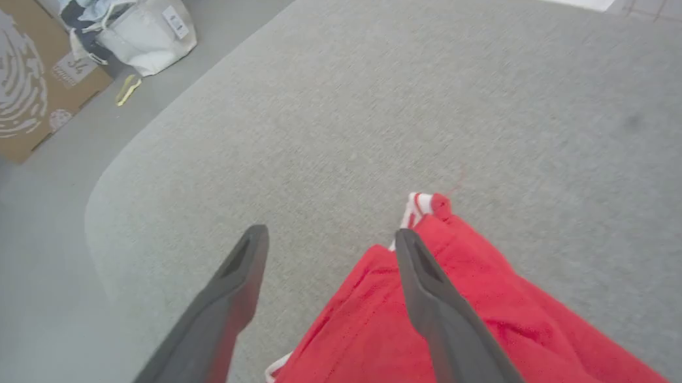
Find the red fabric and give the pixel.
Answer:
(423,350)

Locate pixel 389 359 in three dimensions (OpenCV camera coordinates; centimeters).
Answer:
(2.5, 8.8, 16.7)

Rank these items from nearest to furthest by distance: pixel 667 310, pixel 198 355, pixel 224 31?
pixel 198 355 → pixel 667 310 → pixel 224 31

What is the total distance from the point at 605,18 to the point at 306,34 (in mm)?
286

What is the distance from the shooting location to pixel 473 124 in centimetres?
24.7

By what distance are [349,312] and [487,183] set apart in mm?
122

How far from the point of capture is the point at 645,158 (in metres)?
0.205

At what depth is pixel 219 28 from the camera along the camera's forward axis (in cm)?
128.7

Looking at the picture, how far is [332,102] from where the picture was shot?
0.991 feet

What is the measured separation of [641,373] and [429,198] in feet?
0.416

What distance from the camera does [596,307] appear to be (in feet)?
0.546

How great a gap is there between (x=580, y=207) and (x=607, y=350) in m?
0.080

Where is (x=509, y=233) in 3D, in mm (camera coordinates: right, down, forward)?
(100, 25, 197)

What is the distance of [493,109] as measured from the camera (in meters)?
0.251

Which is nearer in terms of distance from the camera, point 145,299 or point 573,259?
point 573,259

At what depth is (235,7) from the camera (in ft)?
4.446

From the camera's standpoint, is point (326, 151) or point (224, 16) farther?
point (224, 16)

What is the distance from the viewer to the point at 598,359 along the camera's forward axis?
15.1cm
